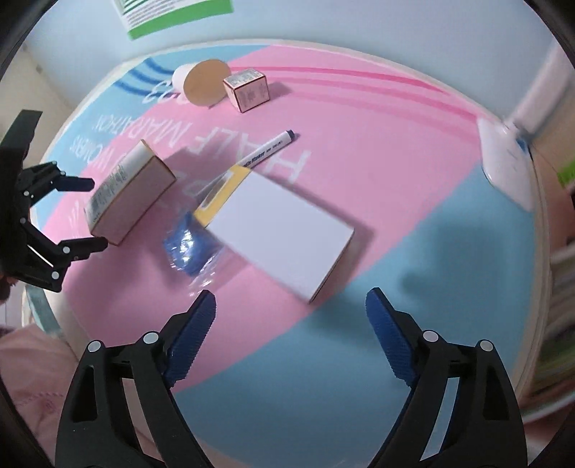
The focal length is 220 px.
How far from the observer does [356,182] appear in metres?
0.20

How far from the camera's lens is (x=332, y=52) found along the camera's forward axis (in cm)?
29.3

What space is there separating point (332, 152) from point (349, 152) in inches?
0.73

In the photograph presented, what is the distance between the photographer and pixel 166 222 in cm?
20.8

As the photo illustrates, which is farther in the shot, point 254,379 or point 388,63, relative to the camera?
point 388,63

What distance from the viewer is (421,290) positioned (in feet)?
0.54

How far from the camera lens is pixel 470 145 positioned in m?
0.21

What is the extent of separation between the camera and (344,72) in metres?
0.27

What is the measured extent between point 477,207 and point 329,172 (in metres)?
0.18

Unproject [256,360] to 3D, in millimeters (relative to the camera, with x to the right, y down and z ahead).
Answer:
(-28, 103, 159)

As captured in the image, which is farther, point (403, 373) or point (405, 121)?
point (405, 121)

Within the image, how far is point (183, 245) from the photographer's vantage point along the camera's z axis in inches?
6.93

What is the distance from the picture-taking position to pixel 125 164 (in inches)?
7.11

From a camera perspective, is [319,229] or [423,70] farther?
[423,70]

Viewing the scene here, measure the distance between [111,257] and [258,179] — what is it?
0.21 metres

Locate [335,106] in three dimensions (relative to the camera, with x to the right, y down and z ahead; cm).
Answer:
(5.7, -16.1, 24.0)
